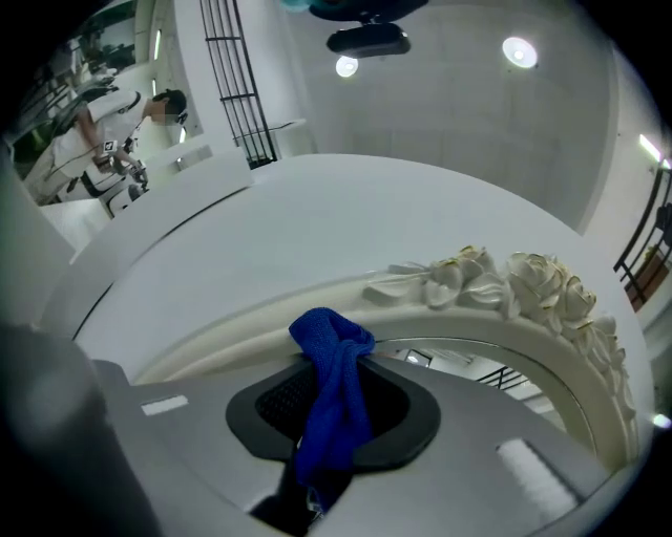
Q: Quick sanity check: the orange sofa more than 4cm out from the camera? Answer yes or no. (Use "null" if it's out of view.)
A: null
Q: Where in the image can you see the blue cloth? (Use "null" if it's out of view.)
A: 334,389
